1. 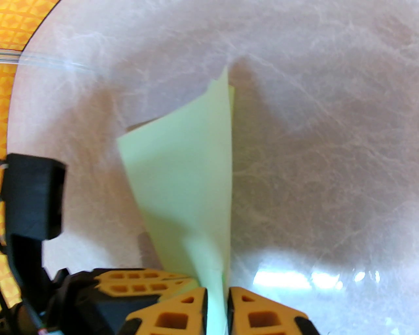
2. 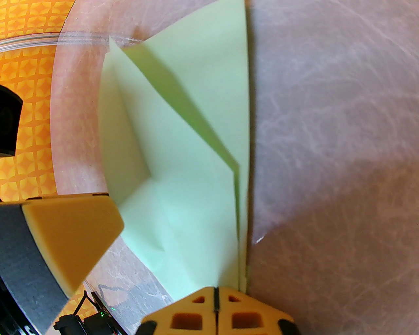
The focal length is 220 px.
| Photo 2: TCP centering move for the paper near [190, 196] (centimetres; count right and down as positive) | (-1.1, -4.1) |
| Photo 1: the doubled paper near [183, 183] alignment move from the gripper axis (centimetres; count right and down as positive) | (-2.1, -2.2) |
